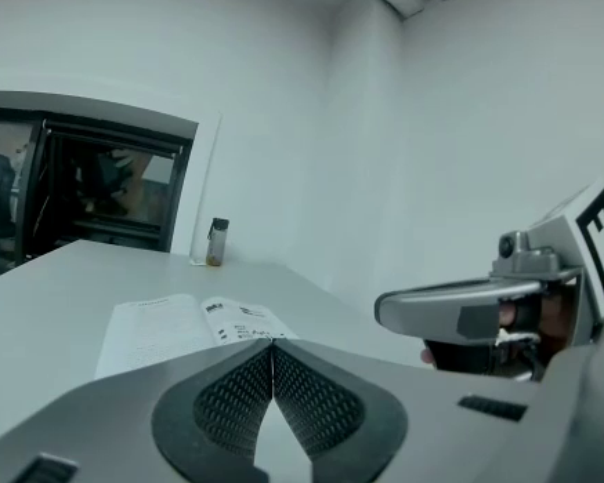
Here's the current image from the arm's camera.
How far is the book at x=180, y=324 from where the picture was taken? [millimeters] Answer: Approx. 304 mm
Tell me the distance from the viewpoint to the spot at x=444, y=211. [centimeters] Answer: Approx. 74 cm
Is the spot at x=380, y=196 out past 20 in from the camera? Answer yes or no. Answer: Yes
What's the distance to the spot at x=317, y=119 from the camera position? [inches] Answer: Approx. 43 in
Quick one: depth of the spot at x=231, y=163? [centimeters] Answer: Approx. 90 cm
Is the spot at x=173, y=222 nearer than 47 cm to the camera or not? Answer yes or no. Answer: No
